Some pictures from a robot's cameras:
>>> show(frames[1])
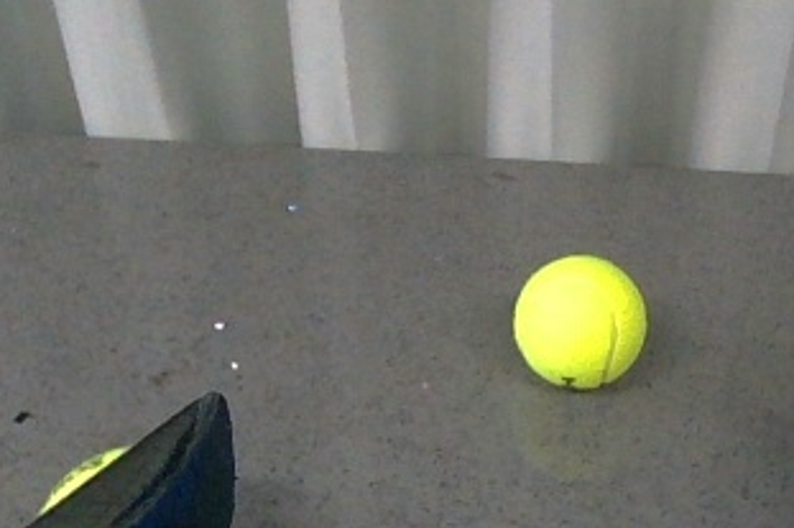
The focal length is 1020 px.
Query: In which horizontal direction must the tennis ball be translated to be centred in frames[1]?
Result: left
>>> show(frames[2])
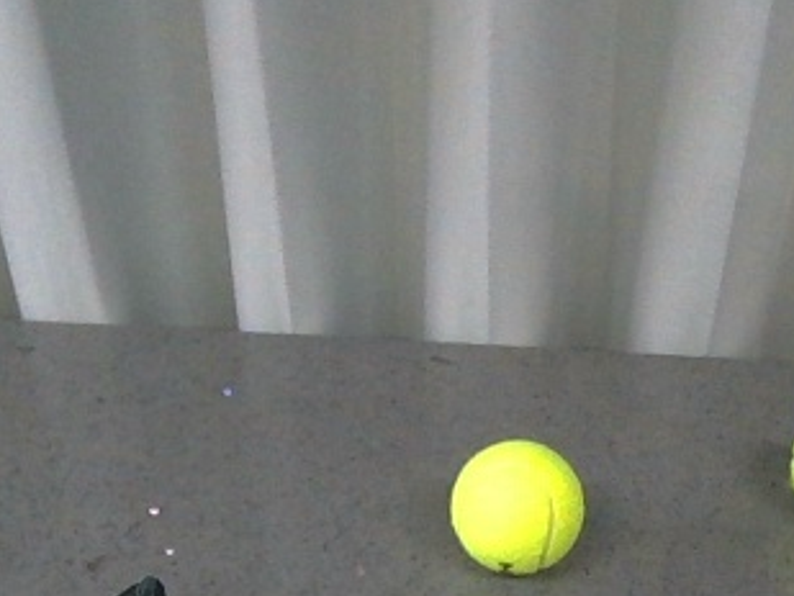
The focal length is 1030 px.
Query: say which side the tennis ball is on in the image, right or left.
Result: right
